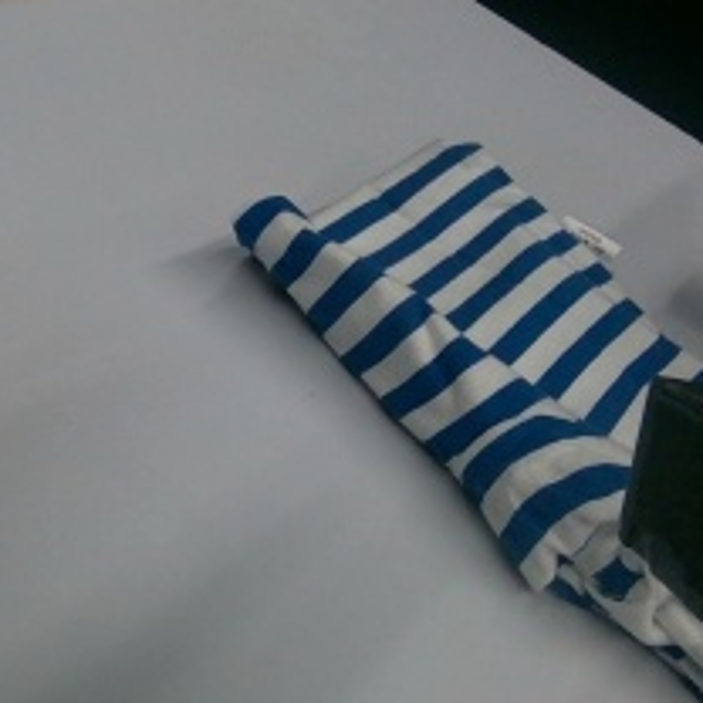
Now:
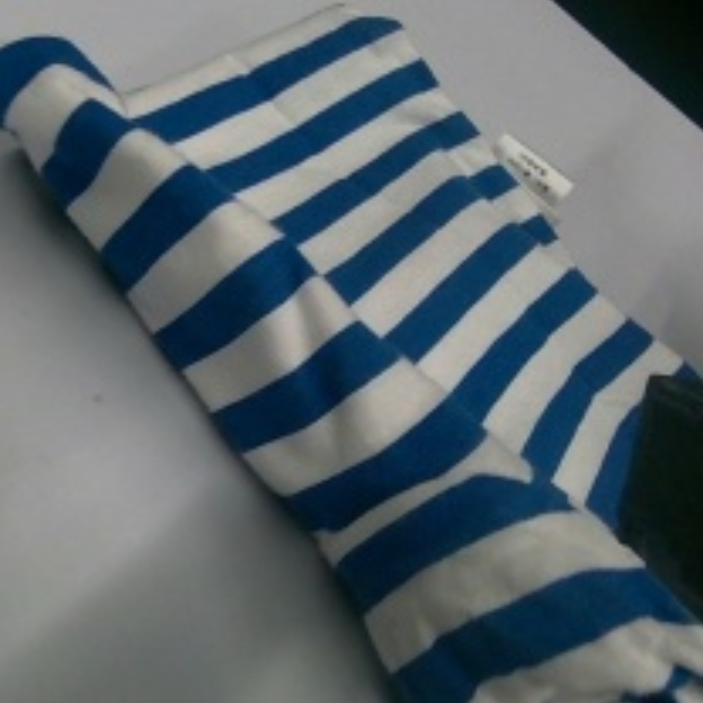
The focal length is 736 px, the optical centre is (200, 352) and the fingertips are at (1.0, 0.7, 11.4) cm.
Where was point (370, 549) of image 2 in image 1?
[478, 461]
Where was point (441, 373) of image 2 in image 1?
[527, 372]
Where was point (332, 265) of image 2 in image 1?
[449, 309]
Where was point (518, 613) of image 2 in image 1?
[566, 483]
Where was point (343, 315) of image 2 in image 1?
[454, 334]
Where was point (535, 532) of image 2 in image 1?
[576, 445]
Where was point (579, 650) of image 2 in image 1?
[603, 499]
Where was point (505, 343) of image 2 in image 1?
[571, 354]
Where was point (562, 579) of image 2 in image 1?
[591, 466]
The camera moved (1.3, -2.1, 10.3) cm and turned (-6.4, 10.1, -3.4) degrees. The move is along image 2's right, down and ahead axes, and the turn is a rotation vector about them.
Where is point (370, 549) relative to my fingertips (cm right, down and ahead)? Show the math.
Match in image 1: (478, 461)
Lens distortion: small
Without the rotation = (478, 461) rotated by (6.4, -10.1, 3.4) degrees = (331, 386)
Shift in y = 386 - 549 = -163 px
Pixels from centre = 386 - 352 = 34 px
Depth = (focal length * move down - pixels from centre * move ahead) / shift = (736 * (-2.1) - 34 * 10.3) / (-163) = (-1545.6 - 350.2) / (-163) = -1895.8 / (-163) = 11.6 cm
Right of the camera = (x - centre x) * depth / focal length = (370 - 200) * 11.6 / 736 = 2.7 cm
Down from the camera = (y - centre y) * depth / focal length = (549 - 352) * 11.6 / 736 = 3.1 cm
From the fingertips = (right, down, depth) - fingertips = (2.7, 3.1, 11.6) - (1.0, 0.7, 11.4) = (1.7, 2.4, 0.2) cm
Between the fingers? no
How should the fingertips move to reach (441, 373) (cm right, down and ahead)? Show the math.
Match in image 1: (527, 372)
Lens distortion: small
Without the rotation = (527, 372) rotated by (6.4, -10.1, 3.4) degrees = (383, 305)
Shift in y = 305 - 373 = -68 px
Pixels from centre = 305 - 352 = -47 px
Depth = (focal length * move down - pixels from centre * move ahead) / shift = (736 * (-2.1) - (-47) * 10.3) / (-68) = (-1545.6 - (-484.1)) / (-68) = -1061.5 / (-68) = 15.6 cm
Right of the camera = (x - centre x) * depth / focal length = (441 - 200) * 15.6 / 736 = 5.1 cm
Down from the camera = (y - centre y) * depth / focal length = (373 - 352) * 15.6 / 736 = 0.4 cm
From the fingertips = (right, down, depth) - fingertips = (5.1, 0.4, 15.6) - (1.0, 0.7, 11.4) = (4.1, -0.3, 4.2) cm
Between the fingers? no
